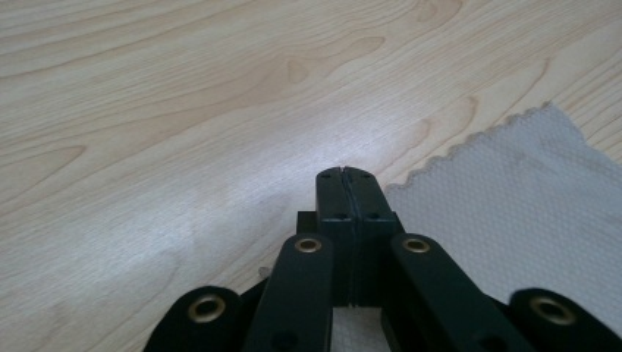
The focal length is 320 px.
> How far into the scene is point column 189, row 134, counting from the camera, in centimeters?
I'd estimate 14.8 centimeters.
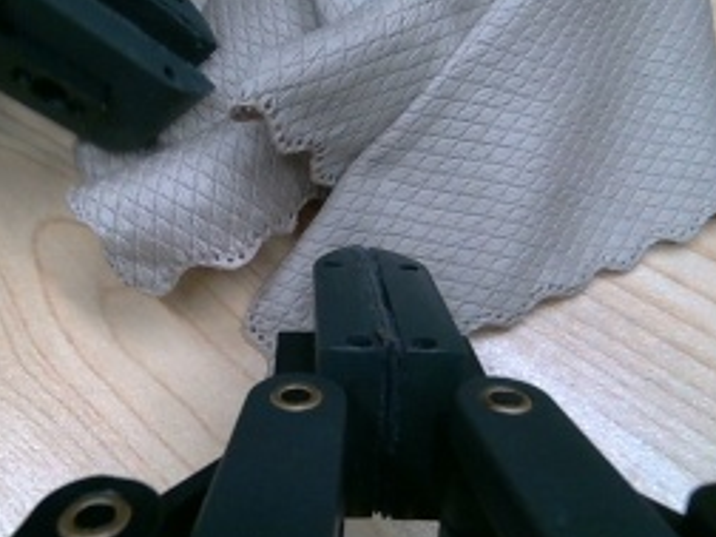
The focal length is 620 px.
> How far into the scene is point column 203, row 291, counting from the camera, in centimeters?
I'd estimate 11.6 centimeters.
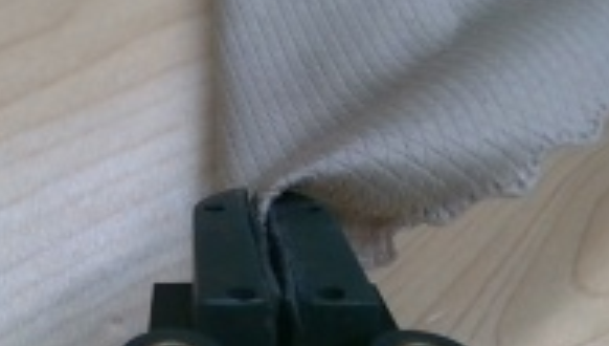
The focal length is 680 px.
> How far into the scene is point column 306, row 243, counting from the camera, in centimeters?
I'd estimate 9.4 centimeters.
